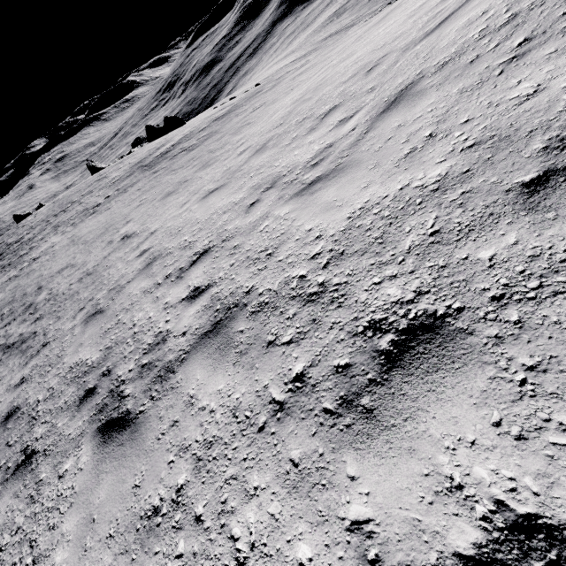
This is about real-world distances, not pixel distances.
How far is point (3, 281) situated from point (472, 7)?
95.1 ft

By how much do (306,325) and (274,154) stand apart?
5.24m

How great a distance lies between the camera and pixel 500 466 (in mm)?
1236

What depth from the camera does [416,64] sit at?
14.8ft

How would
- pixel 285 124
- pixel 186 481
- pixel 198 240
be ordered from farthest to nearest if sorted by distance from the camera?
pixel 285 124, pixel 198 240, pixel 186 481

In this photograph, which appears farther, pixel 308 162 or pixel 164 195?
pixel 164 195

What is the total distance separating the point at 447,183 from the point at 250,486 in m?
2.78

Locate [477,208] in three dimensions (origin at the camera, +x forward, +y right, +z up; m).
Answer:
(2.07, 1.42, 0.55)

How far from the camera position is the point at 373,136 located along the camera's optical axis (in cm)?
398

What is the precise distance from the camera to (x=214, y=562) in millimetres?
1751

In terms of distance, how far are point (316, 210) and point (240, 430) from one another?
263 centimetres

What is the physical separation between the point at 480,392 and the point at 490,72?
349cm

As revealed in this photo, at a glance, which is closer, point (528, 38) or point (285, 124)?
point (528, 38)

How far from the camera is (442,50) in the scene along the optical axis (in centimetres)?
412

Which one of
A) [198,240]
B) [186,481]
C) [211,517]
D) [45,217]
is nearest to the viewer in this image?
[211,517]

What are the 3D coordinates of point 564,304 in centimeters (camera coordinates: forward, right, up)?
(142, 142, -11)

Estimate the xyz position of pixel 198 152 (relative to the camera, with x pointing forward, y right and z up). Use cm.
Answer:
(1348, -402, 621)

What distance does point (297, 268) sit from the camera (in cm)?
303

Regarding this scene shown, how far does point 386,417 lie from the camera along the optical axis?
64.3 inches

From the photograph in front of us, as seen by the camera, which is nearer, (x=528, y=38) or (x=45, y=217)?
(x=528, y=38)

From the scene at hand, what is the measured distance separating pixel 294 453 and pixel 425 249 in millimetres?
1717

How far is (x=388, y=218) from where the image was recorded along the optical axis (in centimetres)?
259

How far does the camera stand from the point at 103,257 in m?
10.0
